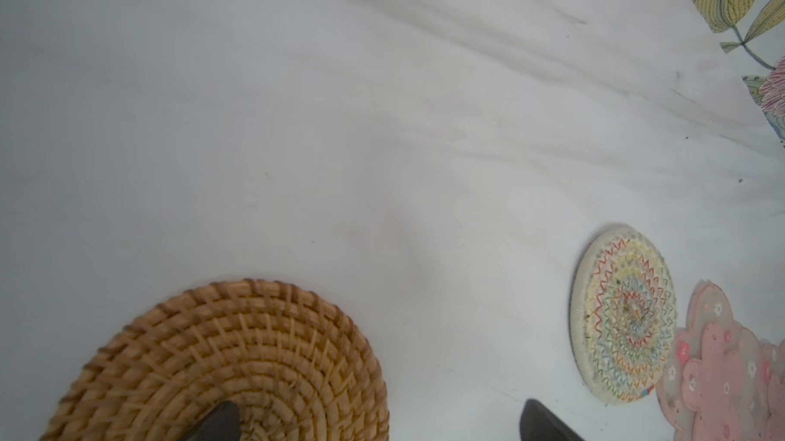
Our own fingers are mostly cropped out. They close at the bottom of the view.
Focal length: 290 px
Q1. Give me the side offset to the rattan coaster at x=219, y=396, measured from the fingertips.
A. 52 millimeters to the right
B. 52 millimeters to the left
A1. B.

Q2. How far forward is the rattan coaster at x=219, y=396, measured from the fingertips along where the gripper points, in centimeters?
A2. 0.6 centimeters

